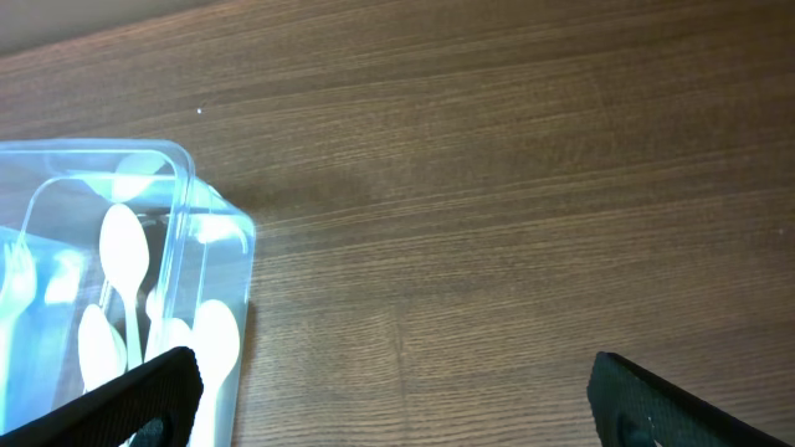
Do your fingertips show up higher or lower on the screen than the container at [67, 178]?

In the picture, the fingertips appear lower than the container at [67, 178].

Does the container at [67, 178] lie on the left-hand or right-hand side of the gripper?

Looks like left.

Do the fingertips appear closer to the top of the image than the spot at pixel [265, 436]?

Yes.

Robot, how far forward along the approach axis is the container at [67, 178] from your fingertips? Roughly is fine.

About 16 cm along the axis.

